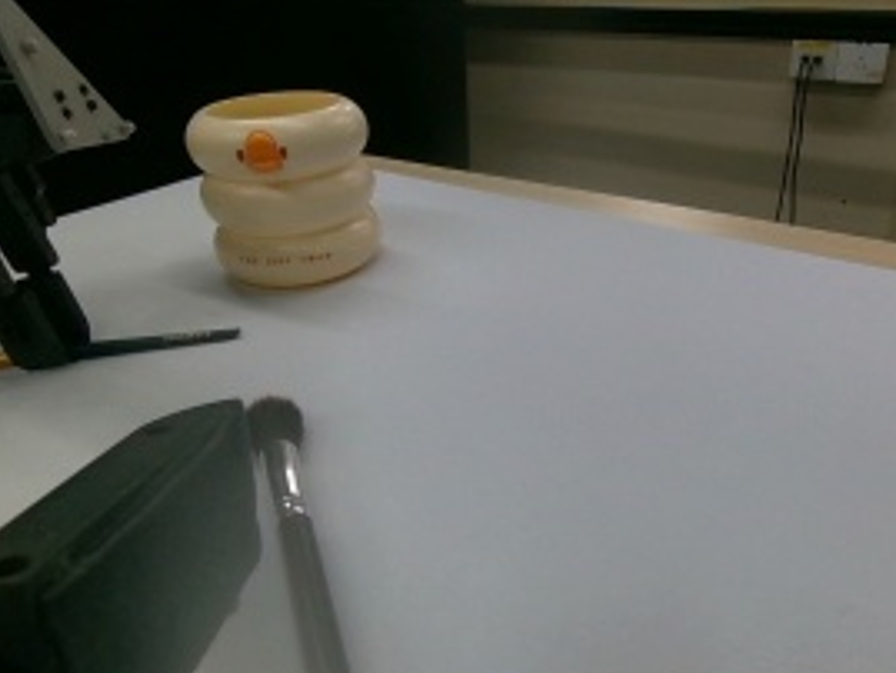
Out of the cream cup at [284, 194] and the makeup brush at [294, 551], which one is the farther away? the cream cup
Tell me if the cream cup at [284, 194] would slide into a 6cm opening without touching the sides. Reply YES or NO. NO
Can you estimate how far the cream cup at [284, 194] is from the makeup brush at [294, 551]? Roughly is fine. 24cm
